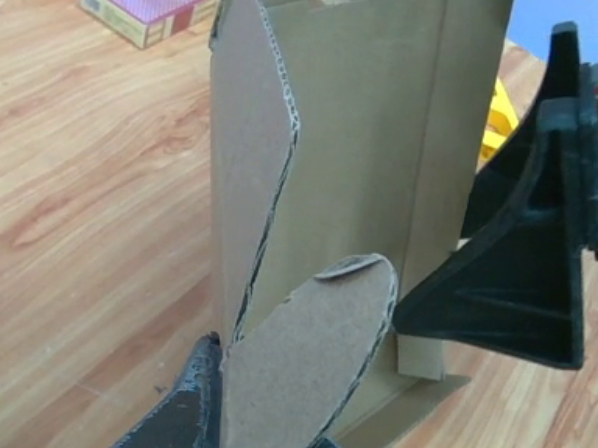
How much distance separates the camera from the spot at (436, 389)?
37.7 centimeters.

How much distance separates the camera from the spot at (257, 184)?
9.9 centimeters.

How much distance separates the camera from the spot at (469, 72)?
29.4 centimeters.

